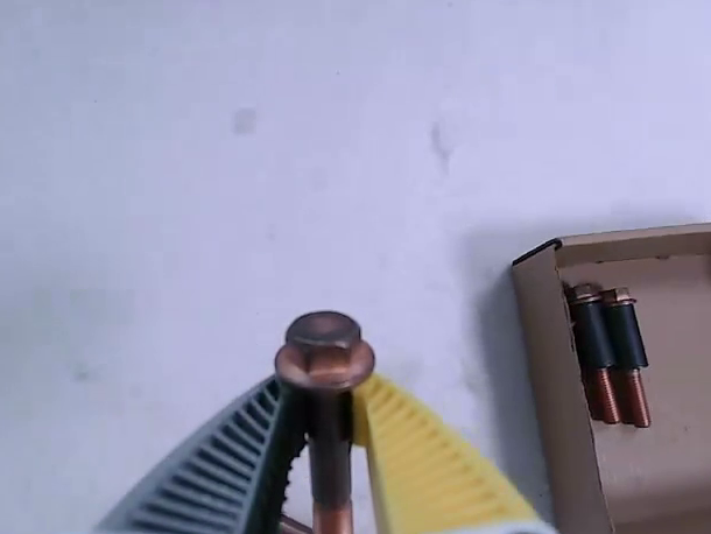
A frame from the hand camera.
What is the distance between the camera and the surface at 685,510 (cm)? 28.4 cm
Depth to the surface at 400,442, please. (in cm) 10.0 cm
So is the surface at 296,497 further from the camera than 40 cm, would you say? nope
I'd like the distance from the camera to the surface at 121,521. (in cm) 7.8 cm
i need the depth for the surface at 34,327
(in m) 0.253 m
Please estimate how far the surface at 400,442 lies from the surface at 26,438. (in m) 0.219 m
